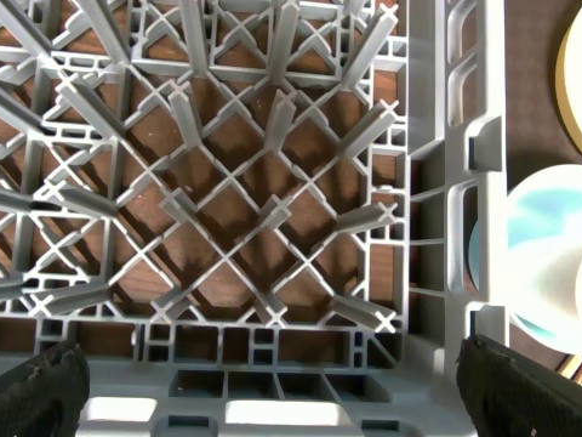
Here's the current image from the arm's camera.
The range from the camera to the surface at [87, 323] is 25 centimeters.
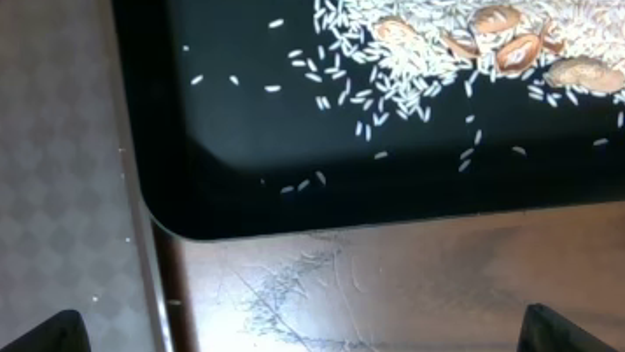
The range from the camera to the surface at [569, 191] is 24 centimeters.
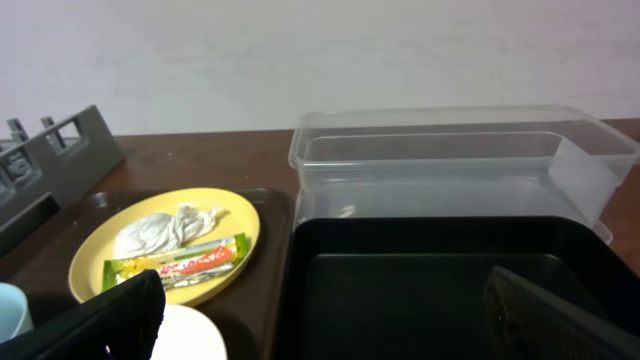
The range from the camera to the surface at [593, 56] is 53 centimeters.
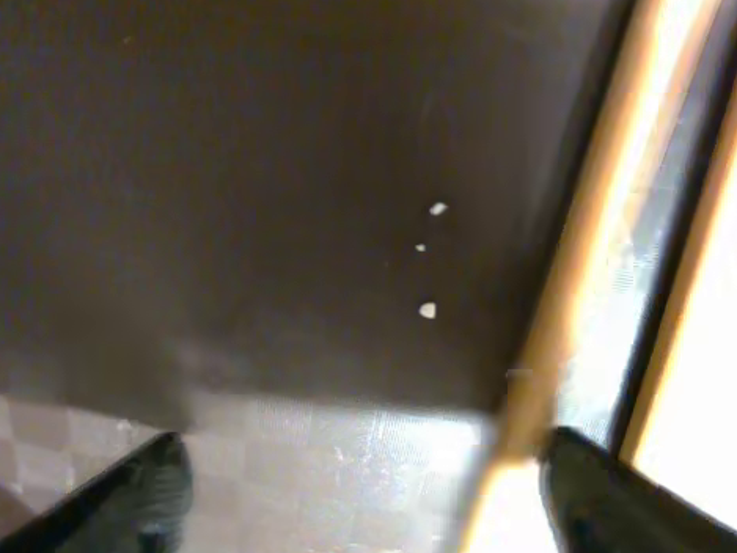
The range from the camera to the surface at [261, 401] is 10 centimeters.
